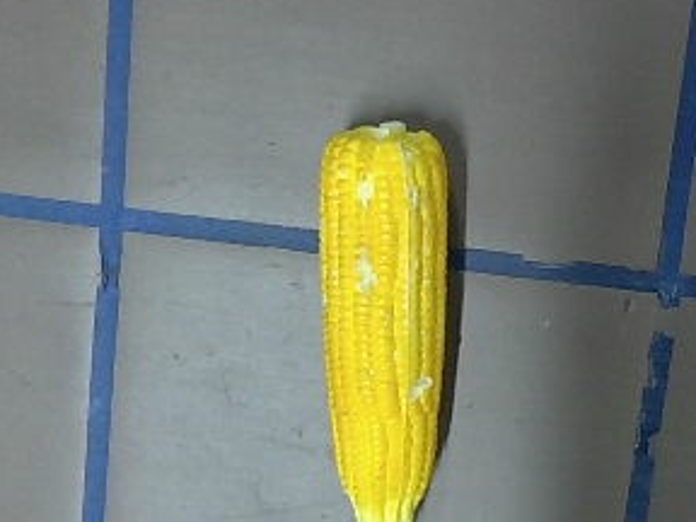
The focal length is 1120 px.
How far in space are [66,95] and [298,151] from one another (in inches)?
3.90

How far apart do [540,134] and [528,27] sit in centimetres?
4.4

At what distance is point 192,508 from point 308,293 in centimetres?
11.1

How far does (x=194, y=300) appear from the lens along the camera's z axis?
0.491 metres

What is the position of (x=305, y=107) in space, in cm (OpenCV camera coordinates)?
(-1.7, -6.4, 47.0)

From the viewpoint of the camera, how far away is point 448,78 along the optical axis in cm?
46.1

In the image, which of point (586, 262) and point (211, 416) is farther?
point (211, 416)

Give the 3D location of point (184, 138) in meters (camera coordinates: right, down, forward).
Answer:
(-0.068, -0.051, 0.479)

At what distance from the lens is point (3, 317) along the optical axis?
502 mm

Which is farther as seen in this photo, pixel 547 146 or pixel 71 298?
pixel 71 298

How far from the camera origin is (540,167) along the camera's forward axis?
1.516 feet

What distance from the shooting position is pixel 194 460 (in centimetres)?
50.3

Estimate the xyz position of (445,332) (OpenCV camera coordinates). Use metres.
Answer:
(0.042, 0.031, 0.479)

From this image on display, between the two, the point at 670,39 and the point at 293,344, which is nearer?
the point at 670,39

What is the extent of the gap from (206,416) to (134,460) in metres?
0.039

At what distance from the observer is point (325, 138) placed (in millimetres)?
472

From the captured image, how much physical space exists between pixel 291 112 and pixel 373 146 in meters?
0.058

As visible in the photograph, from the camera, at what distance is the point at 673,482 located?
478 mm

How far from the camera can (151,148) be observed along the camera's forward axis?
481mm

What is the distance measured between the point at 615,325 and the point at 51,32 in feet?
0.869

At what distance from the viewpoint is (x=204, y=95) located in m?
0.475
